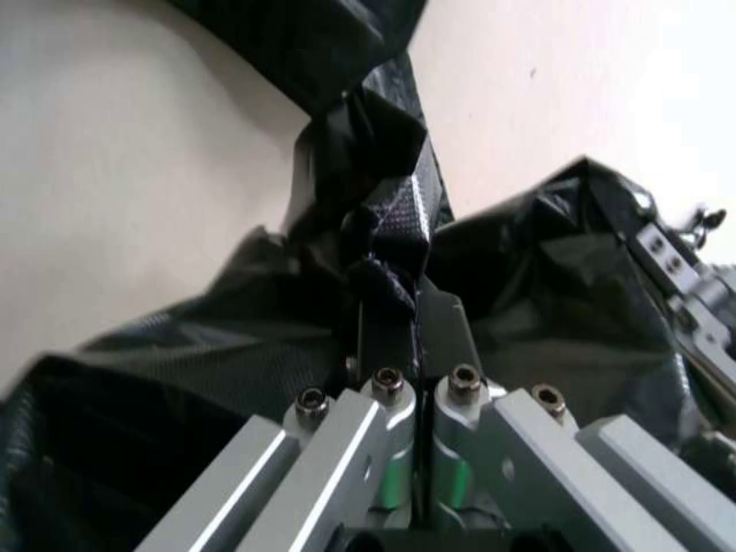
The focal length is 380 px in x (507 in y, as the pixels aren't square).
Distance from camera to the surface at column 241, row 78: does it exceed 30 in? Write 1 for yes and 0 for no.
0
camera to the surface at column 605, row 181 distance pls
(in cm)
Looks like 16.1 cm.
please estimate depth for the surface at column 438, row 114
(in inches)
It's 19.1 in away.
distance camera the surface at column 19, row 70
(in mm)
275 mm or so.
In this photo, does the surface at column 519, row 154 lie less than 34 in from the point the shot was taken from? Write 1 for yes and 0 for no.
1
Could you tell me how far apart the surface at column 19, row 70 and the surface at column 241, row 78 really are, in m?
I get 0.162 m.
